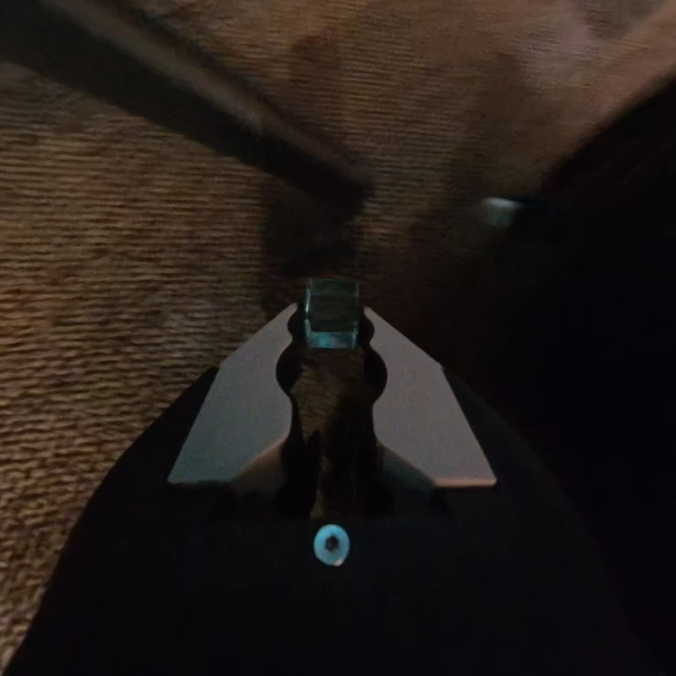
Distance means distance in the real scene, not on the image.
Measure the point at 225,300 to the point at 496,659, straight line. Answer: 0.241 meters
Let me know the depth of the point at 363,620. Answer: 0.042 meters
Which is closer to the camera if you compare the point at 78,195 and the point at 85,76? Answer: the point at 85,76
